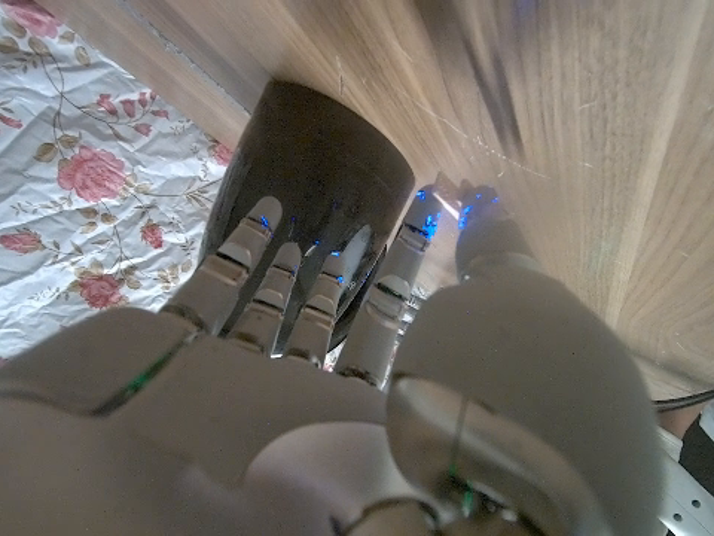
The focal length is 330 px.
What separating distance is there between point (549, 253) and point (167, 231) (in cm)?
59.4

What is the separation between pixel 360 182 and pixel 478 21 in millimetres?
133

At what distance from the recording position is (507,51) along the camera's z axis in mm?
136

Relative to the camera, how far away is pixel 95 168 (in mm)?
501

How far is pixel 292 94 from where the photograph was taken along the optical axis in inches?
9.88

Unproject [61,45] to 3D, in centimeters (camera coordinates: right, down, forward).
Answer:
(-39.5, -27.4, 44.2)

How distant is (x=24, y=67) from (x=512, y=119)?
0.590 meters

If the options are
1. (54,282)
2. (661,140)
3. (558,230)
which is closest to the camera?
(661,140)

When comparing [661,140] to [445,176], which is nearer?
[661,140]

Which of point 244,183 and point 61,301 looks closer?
point 244,183

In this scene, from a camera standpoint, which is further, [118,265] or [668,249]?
[118,265]

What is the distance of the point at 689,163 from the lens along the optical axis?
5.50 inches

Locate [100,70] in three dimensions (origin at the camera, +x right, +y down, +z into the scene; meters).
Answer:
(-0.370, -0.261, 0.477)

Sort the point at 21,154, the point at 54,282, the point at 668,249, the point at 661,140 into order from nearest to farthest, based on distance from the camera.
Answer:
the point at 661,140, the point at 668,249, the point at 21,154, the point at 54,282

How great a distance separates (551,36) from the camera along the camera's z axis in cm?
12.2

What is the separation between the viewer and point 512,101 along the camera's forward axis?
0.159m

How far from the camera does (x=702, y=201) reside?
155 millimetres

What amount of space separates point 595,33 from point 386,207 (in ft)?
0.563

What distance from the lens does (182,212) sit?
1.989 ft

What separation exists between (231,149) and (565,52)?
1.982 feet

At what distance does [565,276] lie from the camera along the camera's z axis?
1.060ft

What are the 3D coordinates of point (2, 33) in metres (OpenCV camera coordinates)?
(-0.434, -0.264, 0.403)

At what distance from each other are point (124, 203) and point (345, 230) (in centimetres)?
48.1
